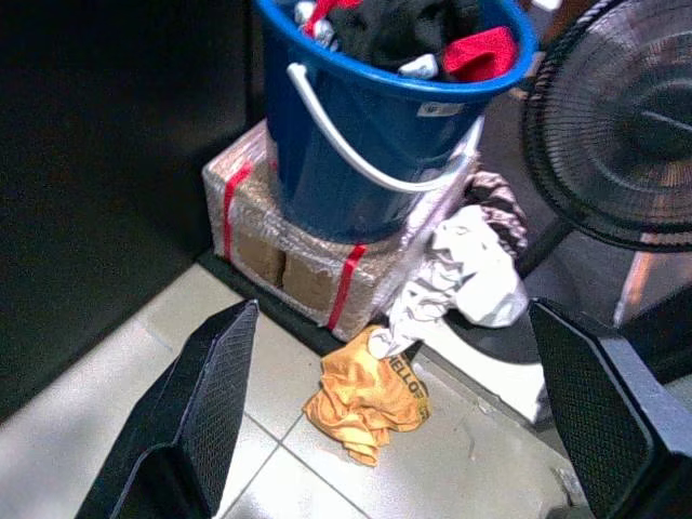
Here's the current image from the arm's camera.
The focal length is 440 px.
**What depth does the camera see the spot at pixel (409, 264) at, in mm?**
The camera is 758 mm from the spot at pixel (409, 264).

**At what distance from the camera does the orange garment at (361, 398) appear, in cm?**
I'd estimate 75.2 cm.

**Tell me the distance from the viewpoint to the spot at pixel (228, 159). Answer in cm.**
67.2 cm.

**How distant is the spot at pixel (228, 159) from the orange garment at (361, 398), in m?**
I get 0.454 m.

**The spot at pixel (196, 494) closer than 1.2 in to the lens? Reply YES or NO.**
NO

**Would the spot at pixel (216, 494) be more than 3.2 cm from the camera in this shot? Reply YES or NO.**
YES

